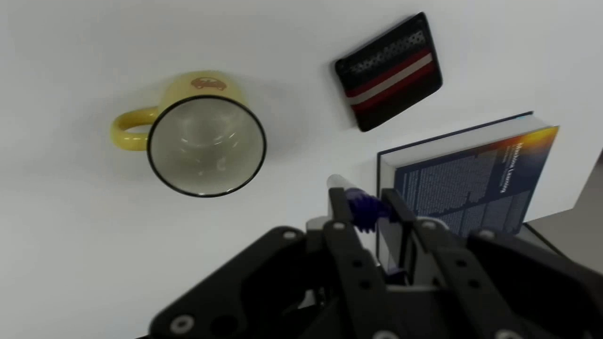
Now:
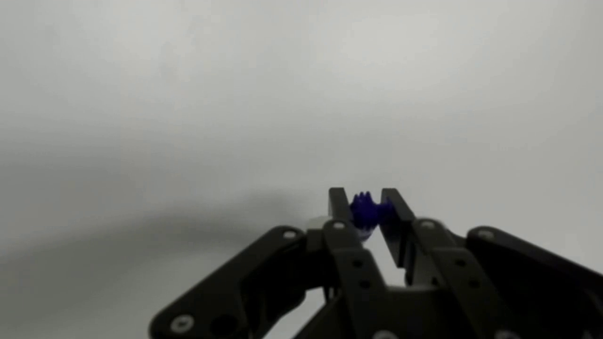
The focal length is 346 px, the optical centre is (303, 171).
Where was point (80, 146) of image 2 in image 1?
out of view
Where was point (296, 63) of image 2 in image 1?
out of view
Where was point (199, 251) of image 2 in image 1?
out of view
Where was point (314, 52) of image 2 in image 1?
out of view
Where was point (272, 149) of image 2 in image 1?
out of view
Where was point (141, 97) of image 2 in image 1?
out of view
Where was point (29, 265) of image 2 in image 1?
out of view
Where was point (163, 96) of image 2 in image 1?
out of view
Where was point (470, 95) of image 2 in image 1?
out of view
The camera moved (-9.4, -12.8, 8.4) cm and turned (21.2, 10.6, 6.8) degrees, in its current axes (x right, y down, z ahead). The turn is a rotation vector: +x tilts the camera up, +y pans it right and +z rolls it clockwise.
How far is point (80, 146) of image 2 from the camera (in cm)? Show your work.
Same point in image 1: out of view, so can't triangulate
Depth by eye ≈ 17.4 cm
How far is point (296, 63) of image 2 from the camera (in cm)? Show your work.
Same point in image 1: out of view, so can't triangulate
Depth by eye ≈ 22.1 cm
